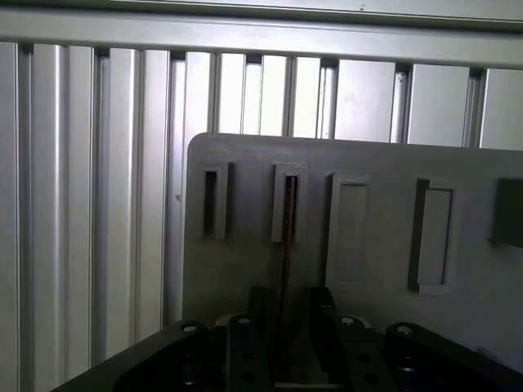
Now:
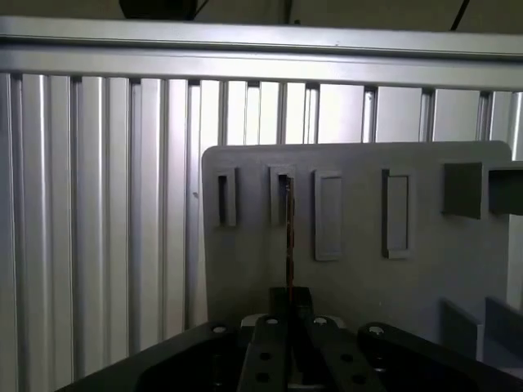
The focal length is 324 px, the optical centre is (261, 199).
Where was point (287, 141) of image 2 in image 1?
[295, 132]
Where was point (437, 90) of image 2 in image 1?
[489, 70]
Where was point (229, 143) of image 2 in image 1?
[221, 131]
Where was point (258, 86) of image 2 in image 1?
[260, 61]
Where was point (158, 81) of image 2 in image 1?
[131, 52]
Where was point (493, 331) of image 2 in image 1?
out of view
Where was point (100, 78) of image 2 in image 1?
[57, 47]
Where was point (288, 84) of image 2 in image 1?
[299, 59]
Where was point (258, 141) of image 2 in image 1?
[259, 131]
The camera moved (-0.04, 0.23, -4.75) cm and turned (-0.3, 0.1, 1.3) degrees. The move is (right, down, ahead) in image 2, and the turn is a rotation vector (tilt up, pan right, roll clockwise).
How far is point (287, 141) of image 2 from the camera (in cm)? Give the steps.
Same point in image 1: (295, 132)
Lens distortion: small
Without the rotation = (295, 132) rotated by (0.3, -0.1, -1.3) degrees = (293, 129)
Disparity in y = 129 - 141 = -12 px
Pixels from centre = 129 - 199 = -70 px
Depth = (focal length * move down - pixels from centre * move ahead) / disparity = (324 * 0.23 - (-70) * (-4.75)) / (-12) = (74.52 - 332.5) / (-12) = -257.98 / (-12) = 21.5 cm
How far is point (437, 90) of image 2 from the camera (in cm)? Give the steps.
Same point in image 1: (489, 70)
Lens distortion: small
Without the rotation = (489, 70) rotated by (0.3, -0.1, -1.3) degrees = (486, 63)
Disparity in x = 486 - 437 = 49 px
Pixels from centre = 486 - 261 = 225 px
Depth = (focal length * move right - pixels from centre * move ahead) / disparity = (324 * (-0.04) - 225 * (-4.75)) / 49 = (-12.96 - (-1068.75)) / 49 = 1055.79 / 49 = 21.5 cm
